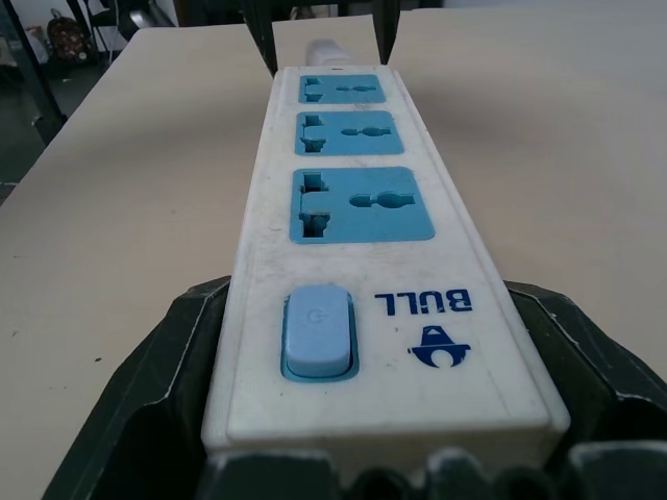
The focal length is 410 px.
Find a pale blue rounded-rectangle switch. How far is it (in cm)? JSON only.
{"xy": [317, 331], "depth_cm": 6.7}
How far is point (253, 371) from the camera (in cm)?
6.5
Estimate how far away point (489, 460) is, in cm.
6.2
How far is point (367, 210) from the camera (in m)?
0.098
